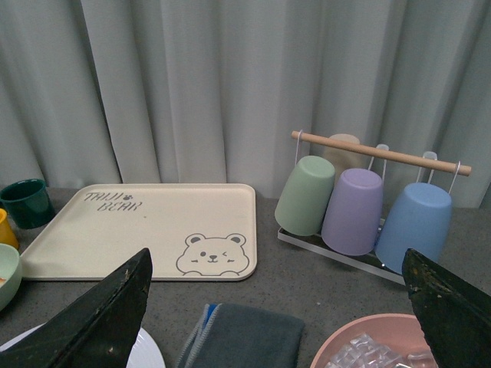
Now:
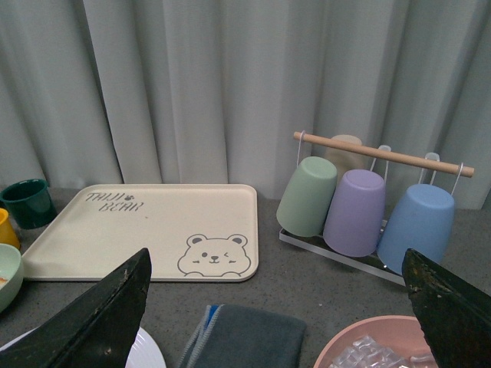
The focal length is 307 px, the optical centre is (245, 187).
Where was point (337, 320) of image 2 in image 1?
[336, 318]
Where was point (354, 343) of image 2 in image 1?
[351, 341]
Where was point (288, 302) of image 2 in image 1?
[286, 301]
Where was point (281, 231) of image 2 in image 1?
[279, 231]
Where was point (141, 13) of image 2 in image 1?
[139, 12]
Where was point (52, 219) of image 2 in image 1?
[51, 219]
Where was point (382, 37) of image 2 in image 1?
[380, 36]
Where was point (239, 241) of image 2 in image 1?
[238, 241]
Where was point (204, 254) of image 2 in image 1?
[203, 254]
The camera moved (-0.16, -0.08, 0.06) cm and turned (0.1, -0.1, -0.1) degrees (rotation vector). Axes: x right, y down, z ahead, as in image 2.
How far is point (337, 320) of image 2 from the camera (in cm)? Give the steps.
Same point in image 1: (336, 318)
Lens distortion: small
With the camera's turn undone = (336, 318) rotated by (-0.1, 0.1, 0.1) degrees = (336, 319)
Parallax in x = 336 − 337 = -1 px, too small to triangulate
Depth by eye ≈ 40.2 cm
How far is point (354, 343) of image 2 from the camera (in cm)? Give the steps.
Same point in image 1: (351, 341)
Lens distortion: small
With the camera's turn undone = (351, 341) rotated by (-0.1, 0.1, 0.1) degrees = (351, 342)
Parallax in x = 351 − 354 = -3 px, too small to triangulate
Depth by eye ≈ 28.4 cm
